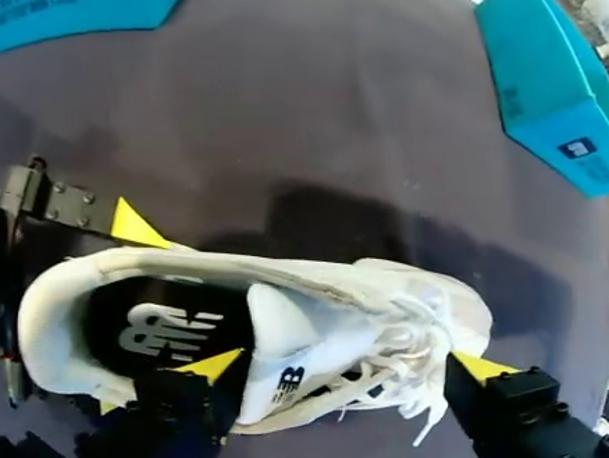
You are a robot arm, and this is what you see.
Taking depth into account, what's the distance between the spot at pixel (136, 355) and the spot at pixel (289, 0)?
about 33.1 cm
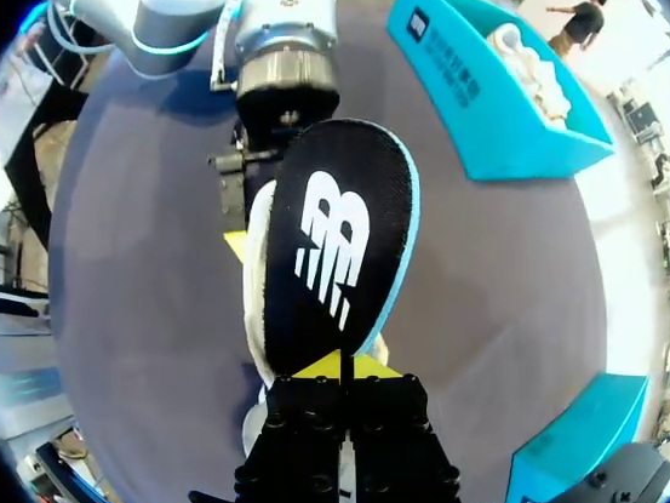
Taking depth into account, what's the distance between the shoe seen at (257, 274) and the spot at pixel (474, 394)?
about 27.5 cm
